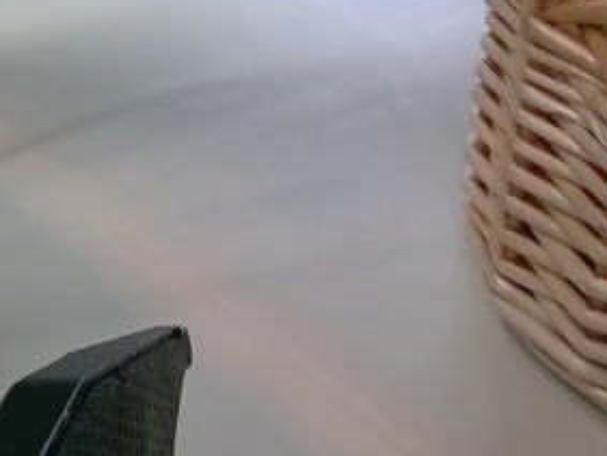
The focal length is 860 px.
I'd like the distance from the camera to point (x=48, y=217). Give it in centimetres.
approx. 27.7 centimeters
So how far away from us is point (x=85, y=111) in this picture in centimetres?
approx. 32.7 centimeters
Say how much deeper point (x=463, y=258) sits than point (x=567, y=238). Give it in centimetres.
approx. 6.2 centimeters
From where this photo was taken, how far away is point (x=119, y=132) in centimetres?
approx. 31.4 centimeters
Which one's further back, point (x=7, y=89) or point (x=376, y=392)?
point (x=7, y=89)
distance from point (x=85, y=111) to point (x=119, y=132) in centimetres?
approx. 2.1 centimeters
